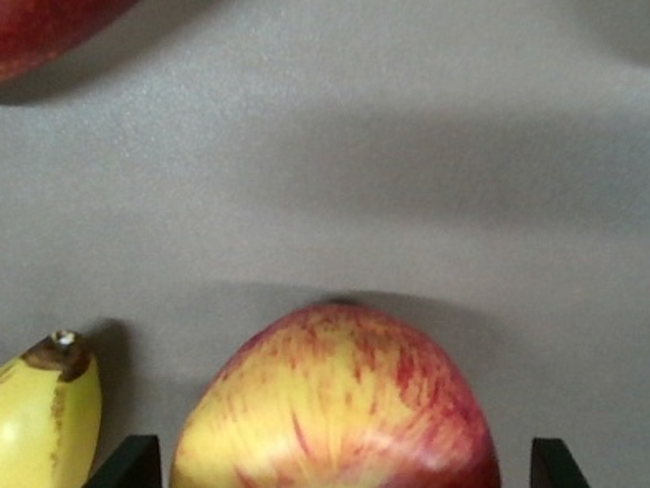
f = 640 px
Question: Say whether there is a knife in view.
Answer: No, there is no knife in view.

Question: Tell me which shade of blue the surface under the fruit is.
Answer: It's grey, not blue.

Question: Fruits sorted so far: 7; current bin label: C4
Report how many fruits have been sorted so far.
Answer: So far, 7 fruits have been sorted.

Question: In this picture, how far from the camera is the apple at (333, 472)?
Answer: 118 millimetres

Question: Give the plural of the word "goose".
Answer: Geese

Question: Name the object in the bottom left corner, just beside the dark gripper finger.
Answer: It is a banana, with its tip pointing up.

